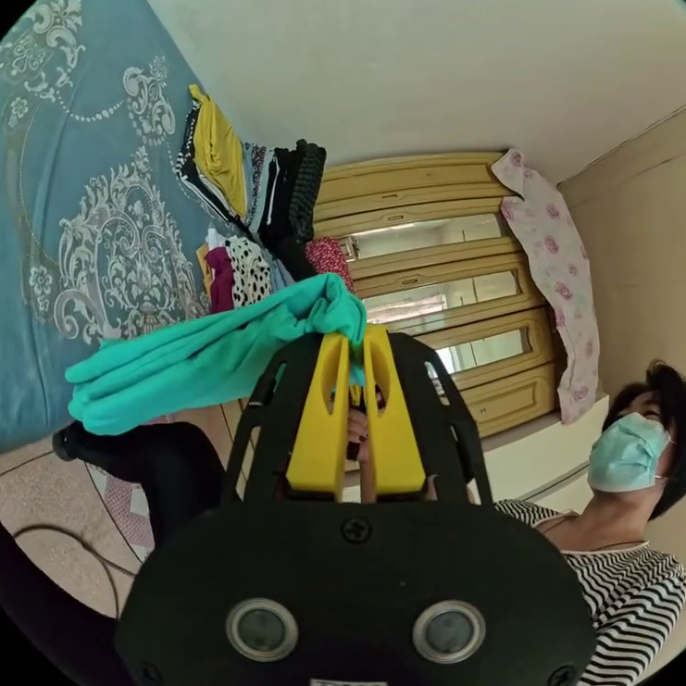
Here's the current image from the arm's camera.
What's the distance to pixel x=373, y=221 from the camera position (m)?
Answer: 1.35 m.
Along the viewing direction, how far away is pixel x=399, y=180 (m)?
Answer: 1.32 m.
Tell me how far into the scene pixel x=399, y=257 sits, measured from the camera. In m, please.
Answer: 1.38 m.
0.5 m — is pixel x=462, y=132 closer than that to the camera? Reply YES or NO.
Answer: NO.
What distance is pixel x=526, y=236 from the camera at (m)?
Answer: 1.26 m.
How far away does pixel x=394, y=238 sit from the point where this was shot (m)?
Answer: 1.39 m.
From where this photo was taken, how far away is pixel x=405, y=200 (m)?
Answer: 1.32 m.
